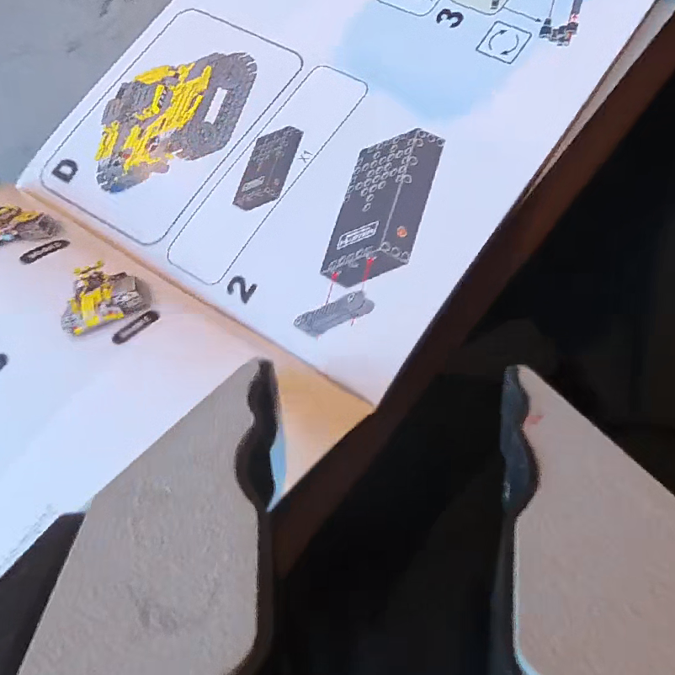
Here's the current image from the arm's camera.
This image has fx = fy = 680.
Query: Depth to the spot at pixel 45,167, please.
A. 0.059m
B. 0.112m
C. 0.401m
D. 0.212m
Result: D.
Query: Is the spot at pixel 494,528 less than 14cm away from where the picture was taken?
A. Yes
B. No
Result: B.
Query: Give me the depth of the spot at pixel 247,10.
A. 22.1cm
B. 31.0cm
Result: A.
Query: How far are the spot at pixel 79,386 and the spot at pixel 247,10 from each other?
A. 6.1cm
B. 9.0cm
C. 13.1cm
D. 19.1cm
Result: C.
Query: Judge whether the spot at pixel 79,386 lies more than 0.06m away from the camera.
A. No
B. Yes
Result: B.
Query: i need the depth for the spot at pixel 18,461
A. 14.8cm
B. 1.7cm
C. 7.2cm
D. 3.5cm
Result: A.
